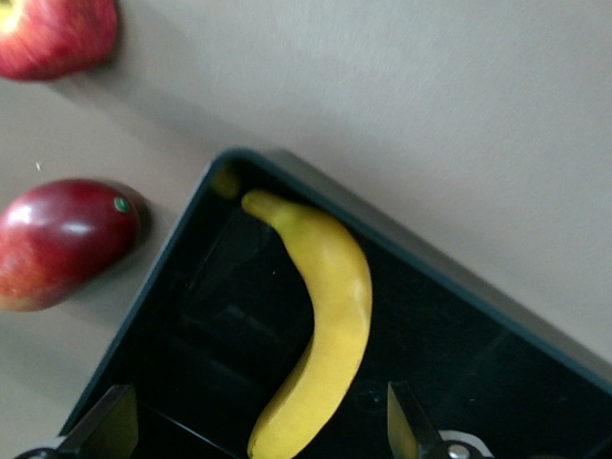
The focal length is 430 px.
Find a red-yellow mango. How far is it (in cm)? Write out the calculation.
Position in the image: (51, 242)
Edge pixels: (16, 200), (78, 287)
Size in pixels = √((78 − 16)² + (287 − 200)²) = 107 px
True size ≈ 5.9 cm
Depth = focal length × true size ÷ size in pixels = 430 × 5.9 ÷ 107 = 23.7 cm
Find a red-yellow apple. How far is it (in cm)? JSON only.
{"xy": [29, 17], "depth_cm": 19.7}
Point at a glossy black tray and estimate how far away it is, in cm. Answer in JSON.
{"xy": [487, 347], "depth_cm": 27.7}
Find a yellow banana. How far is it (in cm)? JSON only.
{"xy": [322, 326], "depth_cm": 23.2}
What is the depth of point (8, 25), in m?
0.198
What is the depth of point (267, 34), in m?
0.237
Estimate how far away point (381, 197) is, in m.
0.258
